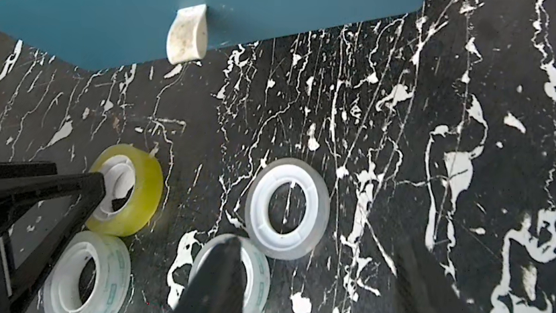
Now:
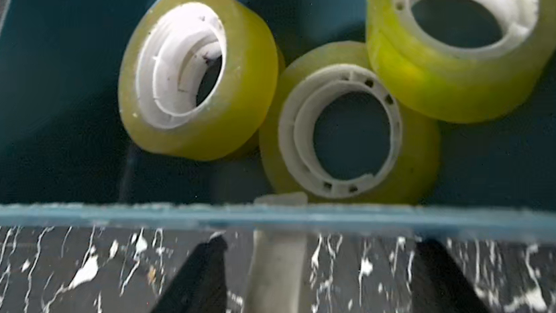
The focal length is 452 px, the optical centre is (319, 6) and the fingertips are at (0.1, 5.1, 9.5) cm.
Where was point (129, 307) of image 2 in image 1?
[98, 148]
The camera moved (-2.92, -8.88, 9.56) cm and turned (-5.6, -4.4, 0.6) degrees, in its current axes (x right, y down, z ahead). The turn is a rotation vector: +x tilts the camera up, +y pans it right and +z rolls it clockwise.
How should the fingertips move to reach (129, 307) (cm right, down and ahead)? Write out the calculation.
Same point in image 1: (98, 148)
Lens distortion: small
Corrected for the turn = (98, 148) rotated by (5.6, 4.4, -0.6) degrees = (146, 99)
Parallax in y = 99 − 307 = -208 px
Pixels from centre = 99 − 6 = 93 px
Depth = (focal length × move down − pixels from centre × move ahead) ÷ parallax = (452 × (-8.88) − 93 × 9.56) ÷ (-208) = (-4013.76 − 889.08) ÷ (-208) = -4902.84 ÷ (-208) = 23.6 cm
Right of the camera ≈ -9.9 cm
Down from the camera ≈ 14.7 cm
From the fingertips = (right, down, depth) − fingertips = (-9.9, 14.7, 23.6) − (0.1, 5.1, 9.5) = (-10.0, 9.6, 14.1) cm
Between the fingers? no
